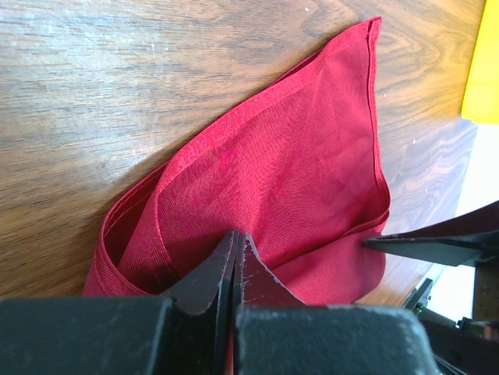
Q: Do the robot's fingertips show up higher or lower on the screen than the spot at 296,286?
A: Higher
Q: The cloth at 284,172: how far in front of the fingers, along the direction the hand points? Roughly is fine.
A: 41 millimeters
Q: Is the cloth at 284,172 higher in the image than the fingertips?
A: Yes
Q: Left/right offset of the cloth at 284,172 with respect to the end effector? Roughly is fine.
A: Right by 26 millimeters
